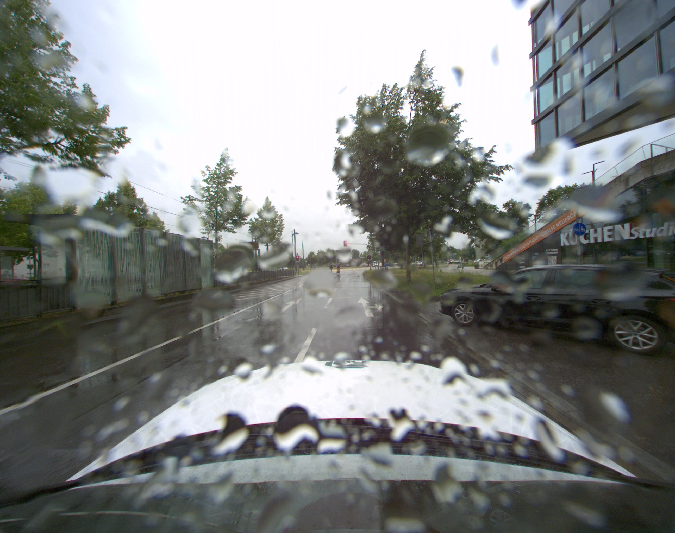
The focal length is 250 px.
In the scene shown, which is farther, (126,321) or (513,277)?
(126,321)

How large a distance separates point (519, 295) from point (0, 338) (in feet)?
35.7

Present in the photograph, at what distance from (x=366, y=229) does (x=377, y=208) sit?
10.3m

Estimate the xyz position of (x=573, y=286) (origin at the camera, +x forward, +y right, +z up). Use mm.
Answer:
(4626, 4228, -395)

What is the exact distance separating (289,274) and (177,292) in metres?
21.5

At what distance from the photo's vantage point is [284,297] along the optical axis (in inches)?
1577

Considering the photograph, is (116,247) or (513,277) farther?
(116,247)

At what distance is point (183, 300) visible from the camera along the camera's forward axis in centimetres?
1095

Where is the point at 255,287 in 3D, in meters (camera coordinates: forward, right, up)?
(18.43, -6.32, -1.62)

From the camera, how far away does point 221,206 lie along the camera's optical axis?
52.4 feet

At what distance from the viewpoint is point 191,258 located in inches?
490

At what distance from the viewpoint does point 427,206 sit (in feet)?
48.4

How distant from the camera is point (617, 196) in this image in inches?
614

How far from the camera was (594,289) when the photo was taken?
4.35 m

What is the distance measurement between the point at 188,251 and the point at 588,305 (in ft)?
46.5

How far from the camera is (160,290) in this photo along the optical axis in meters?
10.3

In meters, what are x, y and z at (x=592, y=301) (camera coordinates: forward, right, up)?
(4.35, 4.30, -0.63)

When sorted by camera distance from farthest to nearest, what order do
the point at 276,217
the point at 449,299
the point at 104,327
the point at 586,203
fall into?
the point at 276,217
the point at 586,203
the point at 104,327
the point at 449,299

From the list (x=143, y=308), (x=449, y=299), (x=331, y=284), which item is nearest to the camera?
(x=449, y=299)

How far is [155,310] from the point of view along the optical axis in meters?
8.93

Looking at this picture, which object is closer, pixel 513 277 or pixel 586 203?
pixel 513 277

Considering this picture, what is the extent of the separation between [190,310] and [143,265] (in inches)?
131

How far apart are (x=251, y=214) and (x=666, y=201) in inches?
1376
